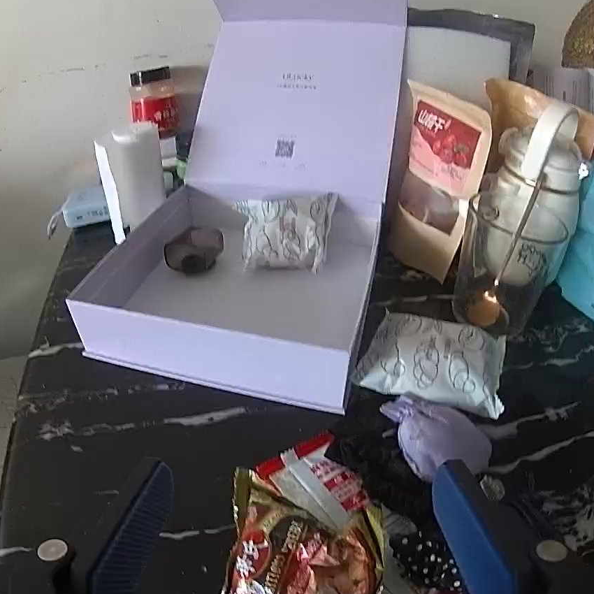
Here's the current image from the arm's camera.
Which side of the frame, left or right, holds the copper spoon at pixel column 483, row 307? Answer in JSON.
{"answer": "right"}
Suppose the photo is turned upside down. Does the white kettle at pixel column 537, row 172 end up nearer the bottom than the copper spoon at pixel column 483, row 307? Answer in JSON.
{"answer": "yes"}
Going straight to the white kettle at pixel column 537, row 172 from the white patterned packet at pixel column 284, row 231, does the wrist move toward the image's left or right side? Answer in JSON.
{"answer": "right"}
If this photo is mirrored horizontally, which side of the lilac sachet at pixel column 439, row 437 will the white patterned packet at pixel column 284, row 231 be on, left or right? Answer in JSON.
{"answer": "right"}
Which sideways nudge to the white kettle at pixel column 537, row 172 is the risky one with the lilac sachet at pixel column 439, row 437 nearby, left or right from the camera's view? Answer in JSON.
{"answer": "left"}
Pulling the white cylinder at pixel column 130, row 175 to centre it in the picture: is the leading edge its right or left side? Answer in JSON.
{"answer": "right"}
